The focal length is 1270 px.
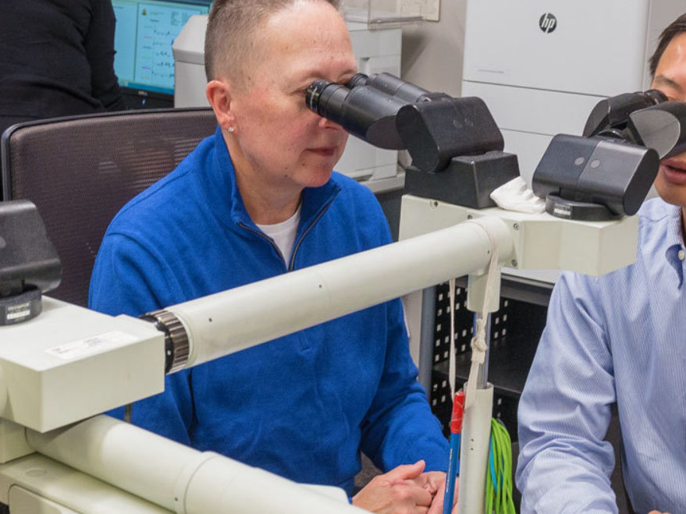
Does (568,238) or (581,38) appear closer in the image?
(568,238)

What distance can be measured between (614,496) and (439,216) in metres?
0.72

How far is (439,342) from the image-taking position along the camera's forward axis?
8.99 feet

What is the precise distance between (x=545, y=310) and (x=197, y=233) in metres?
1.56

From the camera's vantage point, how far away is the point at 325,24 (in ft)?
5.16

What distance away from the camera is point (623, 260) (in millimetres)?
909

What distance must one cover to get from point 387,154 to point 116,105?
90 centimetres

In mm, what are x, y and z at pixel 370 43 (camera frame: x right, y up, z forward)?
(73, 585, 3501)

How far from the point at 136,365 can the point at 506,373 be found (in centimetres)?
223

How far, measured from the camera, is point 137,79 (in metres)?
3.94

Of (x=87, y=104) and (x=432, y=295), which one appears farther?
(x=87, y=104)

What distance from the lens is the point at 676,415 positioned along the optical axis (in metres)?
1.59

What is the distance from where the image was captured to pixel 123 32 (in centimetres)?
396

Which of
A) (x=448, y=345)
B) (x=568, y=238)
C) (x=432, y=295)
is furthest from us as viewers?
(x=448, y=345)

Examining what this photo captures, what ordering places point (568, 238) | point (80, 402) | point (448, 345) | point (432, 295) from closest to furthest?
1. point (80, 402)
2. point (568, 238)
3. point (432, 295)
4. point (448, 345)

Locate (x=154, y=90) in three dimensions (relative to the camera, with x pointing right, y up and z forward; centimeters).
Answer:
(-58, 52, 388)

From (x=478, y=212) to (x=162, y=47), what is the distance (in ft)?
10.0

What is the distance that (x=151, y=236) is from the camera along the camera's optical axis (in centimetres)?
150

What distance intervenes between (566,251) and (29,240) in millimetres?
386

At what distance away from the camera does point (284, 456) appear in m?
1.56

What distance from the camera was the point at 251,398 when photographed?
1.53 metres

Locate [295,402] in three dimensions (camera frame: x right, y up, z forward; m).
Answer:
(-0.06, -0.18, 1.56)
